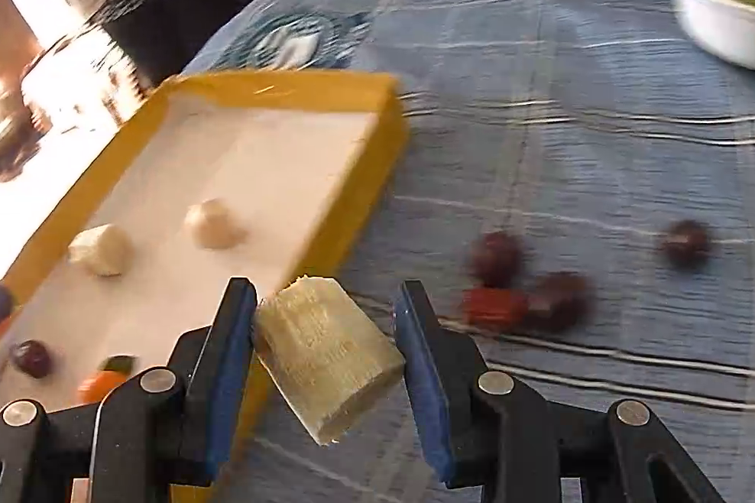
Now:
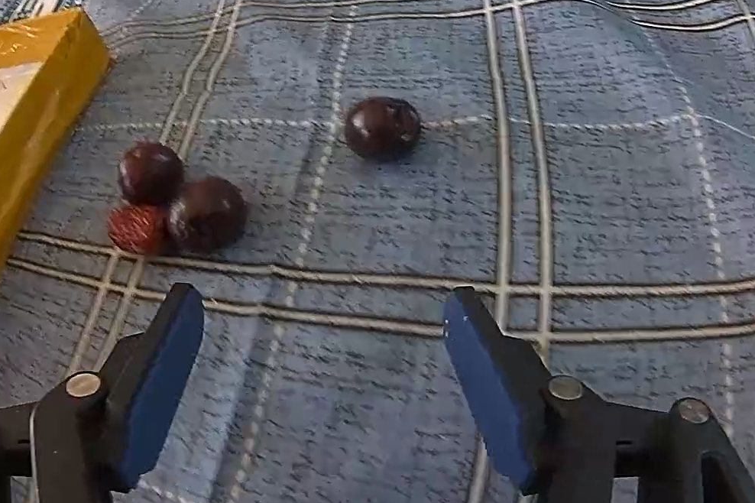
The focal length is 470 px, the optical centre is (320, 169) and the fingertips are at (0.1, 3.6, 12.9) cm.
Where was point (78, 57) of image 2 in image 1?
[392, 126]
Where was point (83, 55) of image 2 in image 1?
[395, 122]
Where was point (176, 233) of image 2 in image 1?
[542, 319]
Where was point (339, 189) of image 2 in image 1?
[652, 289]
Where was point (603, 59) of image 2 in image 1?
out of view
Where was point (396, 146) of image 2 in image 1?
[697, 259]
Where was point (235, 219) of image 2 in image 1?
[579, 307]
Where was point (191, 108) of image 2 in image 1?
[510, 197]
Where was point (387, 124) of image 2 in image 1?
[699, 244]
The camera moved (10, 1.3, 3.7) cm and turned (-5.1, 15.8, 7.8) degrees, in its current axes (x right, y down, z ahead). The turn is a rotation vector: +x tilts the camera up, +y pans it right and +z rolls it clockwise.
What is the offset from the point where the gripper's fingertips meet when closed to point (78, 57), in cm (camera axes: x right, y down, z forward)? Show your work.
Match in image 1: (392, 126)
Lens distortion: too large to triangulate
Depth ~ 24.1 cm
Right of the camera ~ -14.1 cm
Down from the camera ~ -6.5 cm
Offset = (right, down, depth) - fingertips = (-14.1, -6.5, 24.1) - (0.1, 3.6, 12.9) = (-14.2, -10.1, 11.2) cm
Is that point where the fingertips would close? no
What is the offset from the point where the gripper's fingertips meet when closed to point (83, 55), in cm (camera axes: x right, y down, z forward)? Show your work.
Match in image 1: (395, 122)
Lens distortion: too large to triangulate
Depth ~ 24.6 cm
Right of the camera ~ -14.0 cm
Down from the camera ~ -6.8 cm
Offset = (right, down, depth) - fingertips = (-14.0, -6.8, 24.6) - (0.1, 3.6, 12.9) = (-14.1, -10.4, 11.7) cm
Is that point where the fingertips would close? no
